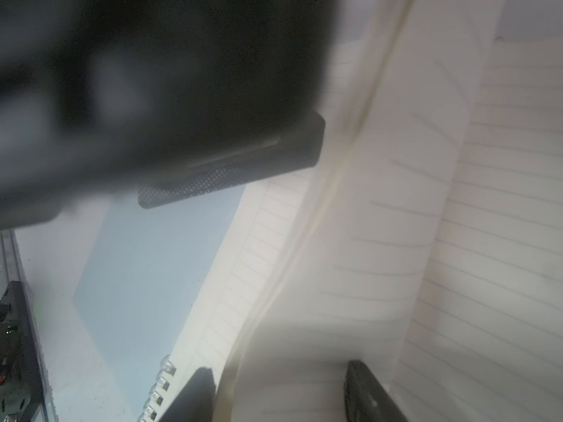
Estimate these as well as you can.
nearer item, the surface at [74, 264] vs the surface at [321, 387]: the surface at [321, 387]
sensor-to-surface at [190, 347] distance: 15.5 cm
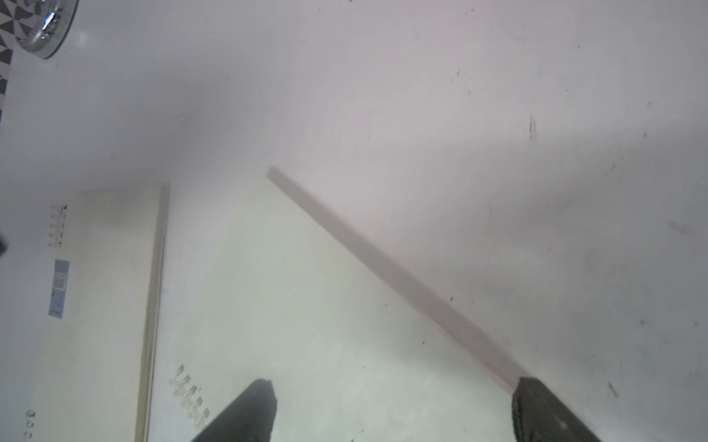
nearer item, the surface at [30, 61] vs the surface at [583, 236]: the surface at [583, 236]
sensor-to-surface at [17, 302] distance: 37.8 cm
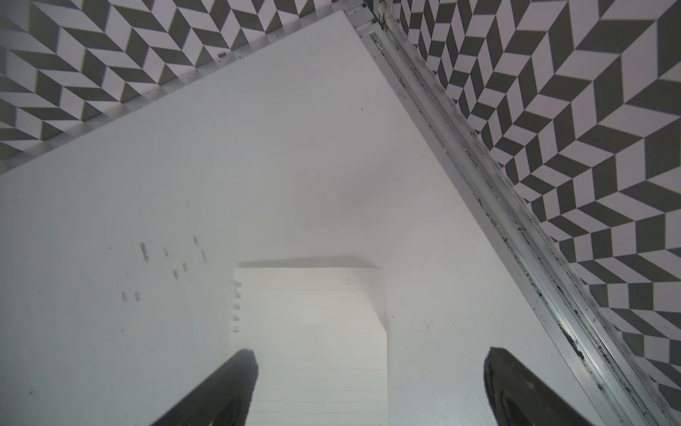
nearer item, the surface at [286, 128] vs the surface at [352, 266]: the surface at [352, 266]
sensor-to-surface at [396, 196] distance: 26.0 cm
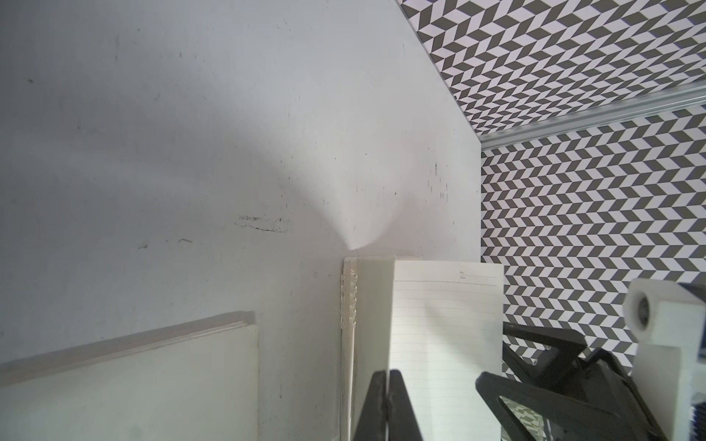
nearer item, the surface at [391, 217] vs the surface at [469, 371]: the surface at [469, 371]
sensor-to-surface at [491, 135] distance: 69.7 cm
